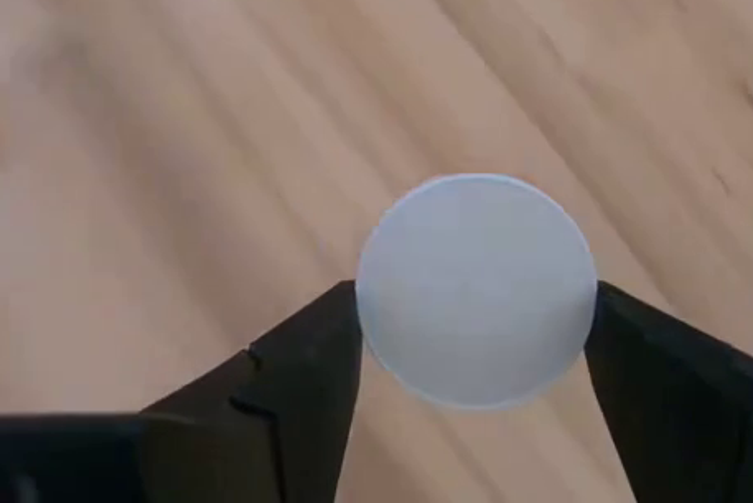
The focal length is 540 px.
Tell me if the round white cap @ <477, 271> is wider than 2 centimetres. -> Yes
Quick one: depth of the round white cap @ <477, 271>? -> It's roughly 98 millimetres from the lens.
